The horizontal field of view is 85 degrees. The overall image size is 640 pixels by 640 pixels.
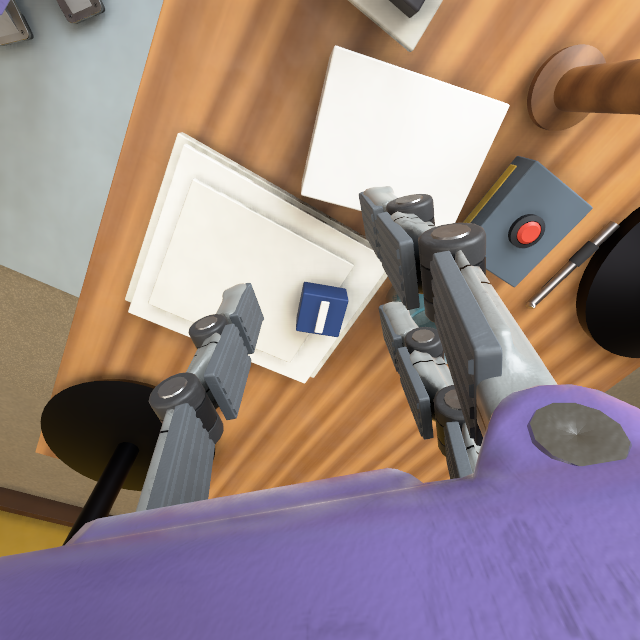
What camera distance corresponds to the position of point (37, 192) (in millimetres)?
1105

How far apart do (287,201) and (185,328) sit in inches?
8.56

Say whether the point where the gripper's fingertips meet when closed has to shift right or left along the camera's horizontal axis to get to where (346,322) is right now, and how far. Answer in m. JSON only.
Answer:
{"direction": "right", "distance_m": 0.038}

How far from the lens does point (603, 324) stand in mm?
476

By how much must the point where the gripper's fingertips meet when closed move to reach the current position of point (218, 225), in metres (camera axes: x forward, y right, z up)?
(0.241, -0.110, 0.100)

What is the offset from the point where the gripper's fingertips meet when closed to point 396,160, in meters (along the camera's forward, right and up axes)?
(0.179, 0.073, 0.143)

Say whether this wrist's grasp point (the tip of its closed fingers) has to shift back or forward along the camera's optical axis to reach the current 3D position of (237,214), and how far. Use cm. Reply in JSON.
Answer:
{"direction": "forward", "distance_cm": 23.5}

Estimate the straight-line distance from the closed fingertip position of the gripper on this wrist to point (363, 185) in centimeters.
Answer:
23.1

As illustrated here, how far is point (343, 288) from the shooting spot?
0.431 meters

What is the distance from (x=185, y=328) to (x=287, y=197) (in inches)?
8.65

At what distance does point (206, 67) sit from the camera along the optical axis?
0.337m

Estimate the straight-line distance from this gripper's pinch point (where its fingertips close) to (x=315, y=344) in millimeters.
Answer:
342

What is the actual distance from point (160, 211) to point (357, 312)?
0.267 meters

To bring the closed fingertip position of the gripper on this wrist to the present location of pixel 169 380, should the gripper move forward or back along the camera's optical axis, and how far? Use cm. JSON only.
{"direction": "back", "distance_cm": 4.1}

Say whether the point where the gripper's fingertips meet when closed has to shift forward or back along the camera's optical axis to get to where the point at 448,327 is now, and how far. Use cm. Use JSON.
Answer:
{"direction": "back", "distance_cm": 8.3}

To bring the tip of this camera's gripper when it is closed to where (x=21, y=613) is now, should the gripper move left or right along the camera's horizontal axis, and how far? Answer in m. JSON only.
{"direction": "left", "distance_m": 0.023}

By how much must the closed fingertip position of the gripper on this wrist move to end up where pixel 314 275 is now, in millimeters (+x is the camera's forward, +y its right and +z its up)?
(276, -5, 49)

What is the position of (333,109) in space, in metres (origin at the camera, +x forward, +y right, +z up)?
(0.303, 0.012, 0.182)

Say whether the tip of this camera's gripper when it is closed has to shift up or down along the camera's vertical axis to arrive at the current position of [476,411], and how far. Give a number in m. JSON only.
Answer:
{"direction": "down", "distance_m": 0.019}

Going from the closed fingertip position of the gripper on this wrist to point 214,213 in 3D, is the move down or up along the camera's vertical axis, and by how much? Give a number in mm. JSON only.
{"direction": "up", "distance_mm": 111}
